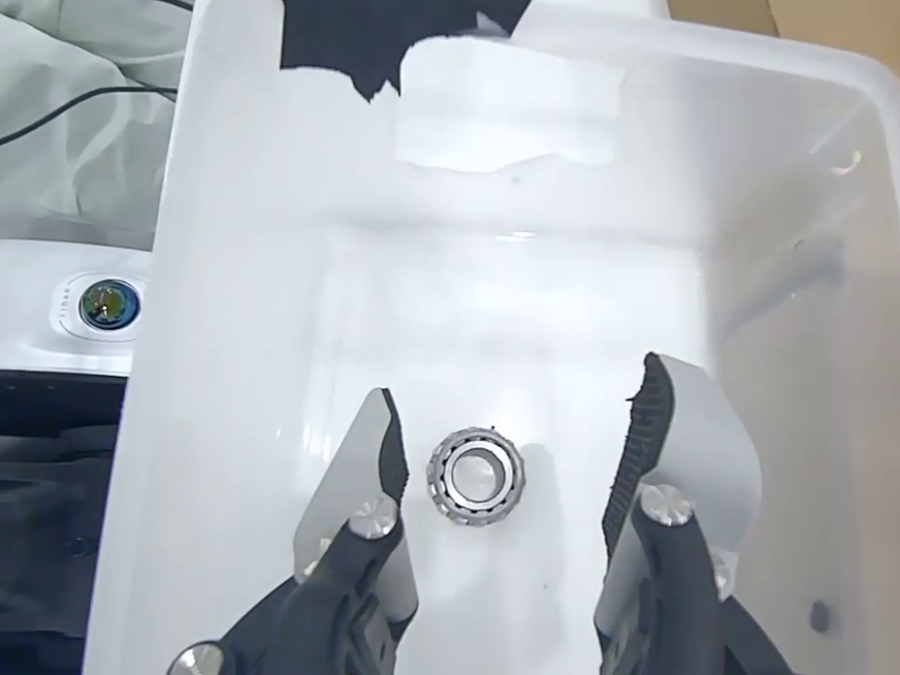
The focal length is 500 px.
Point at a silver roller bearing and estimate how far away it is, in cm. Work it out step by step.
Position in the image: (477, 472)
Edges: (476, 427), (476, 525)
Size in pixels = 525 − 427 = 98 px
Real size ≈ 3.7 cm
Distance = focal length × real size ÷ size in pixels = 500 × 3.7 ÷ 98 = 18.9 cm
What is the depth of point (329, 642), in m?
0.07
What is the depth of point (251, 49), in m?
0.13
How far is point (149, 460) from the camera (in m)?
0.11
